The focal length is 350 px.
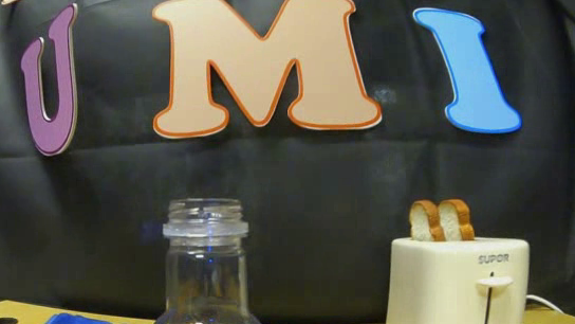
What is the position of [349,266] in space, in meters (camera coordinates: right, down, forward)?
(0.104, 0.183, 0.512)

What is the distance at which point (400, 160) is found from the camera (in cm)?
52.9

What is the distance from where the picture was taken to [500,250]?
27.7cm

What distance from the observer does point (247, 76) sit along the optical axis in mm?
545

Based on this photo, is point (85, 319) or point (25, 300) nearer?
point (85, 319)

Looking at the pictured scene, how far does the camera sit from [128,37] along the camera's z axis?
0.582 meters

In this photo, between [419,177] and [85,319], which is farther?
[419,177]

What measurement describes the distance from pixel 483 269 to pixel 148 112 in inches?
21.69

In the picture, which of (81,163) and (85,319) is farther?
(81,163)

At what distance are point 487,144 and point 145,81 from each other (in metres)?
0.612

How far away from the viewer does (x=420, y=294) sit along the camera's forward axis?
321 mm

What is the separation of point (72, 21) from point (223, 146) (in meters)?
0.372

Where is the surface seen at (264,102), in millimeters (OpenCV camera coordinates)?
(-33, -110, 539)

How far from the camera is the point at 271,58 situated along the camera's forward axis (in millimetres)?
552

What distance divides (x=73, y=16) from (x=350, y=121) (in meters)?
0.511

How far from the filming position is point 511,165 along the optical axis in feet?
1.683

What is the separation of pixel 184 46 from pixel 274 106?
20.7 cm

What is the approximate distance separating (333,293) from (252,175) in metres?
0.256

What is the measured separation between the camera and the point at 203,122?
1.751 feet

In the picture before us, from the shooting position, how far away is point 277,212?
20.49 inches

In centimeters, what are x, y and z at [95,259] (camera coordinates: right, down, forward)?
(-35.0, 19.4, 52.2)
